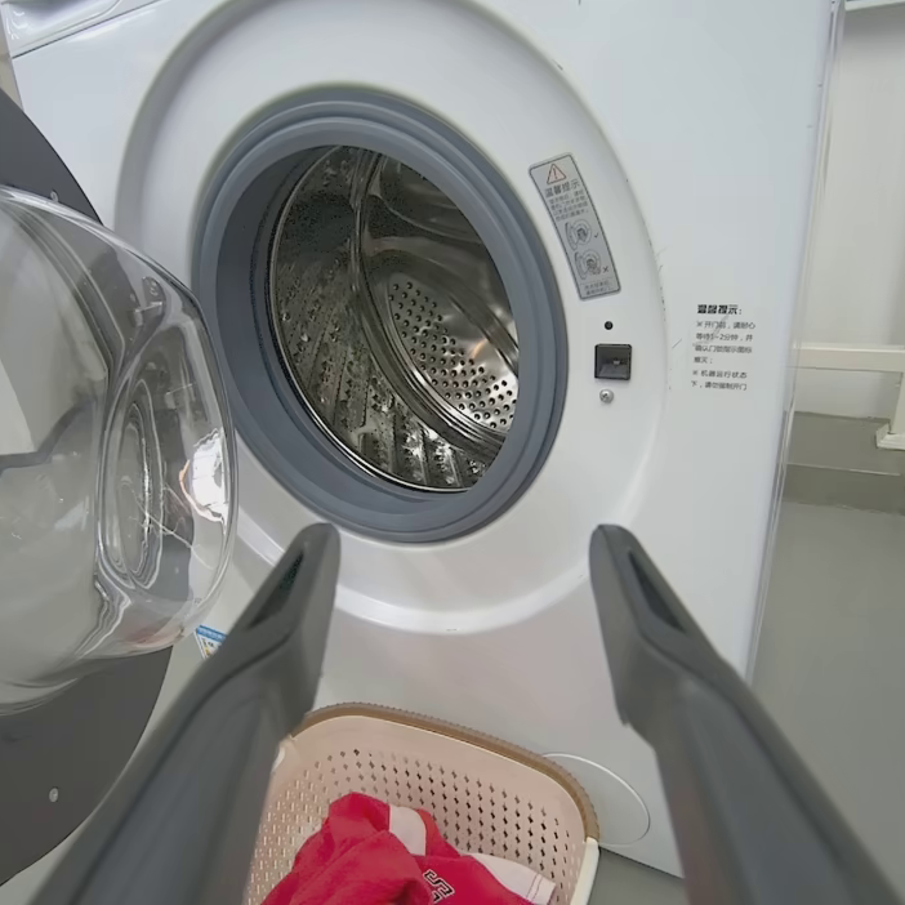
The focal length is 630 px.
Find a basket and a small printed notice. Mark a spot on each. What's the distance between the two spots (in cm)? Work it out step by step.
Basket: pixel (511, 810), depth: about 54.5 cm
Small printed notice: pixel (722, 326), depth: about 33.3 cm
Offset across the image: about 37.3 cm
Depth offset = 54.5 - 33.3 = 21.2 cm
Distance = sqrt(offset across the image^2 + depth offset^2) = sqrt(37.3^2 + 21.2^2) = 42.9 cm
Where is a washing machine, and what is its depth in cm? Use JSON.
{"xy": [459, 174], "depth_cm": 38.2}
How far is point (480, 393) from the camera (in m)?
0.848
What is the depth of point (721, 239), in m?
0.316
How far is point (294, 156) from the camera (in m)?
0.455
